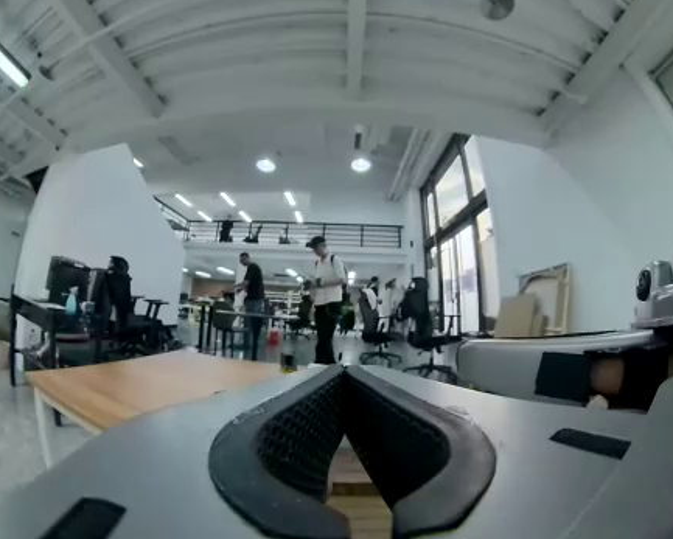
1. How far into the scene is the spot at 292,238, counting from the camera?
about 23.0ft
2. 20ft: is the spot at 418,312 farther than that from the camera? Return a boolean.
false
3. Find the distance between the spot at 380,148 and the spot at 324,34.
about 16.1ft
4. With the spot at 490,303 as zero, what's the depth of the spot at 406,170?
about 7.8ft
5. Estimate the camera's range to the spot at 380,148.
about 18.6ft
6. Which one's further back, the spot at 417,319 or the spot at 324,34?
the spot at 417,319
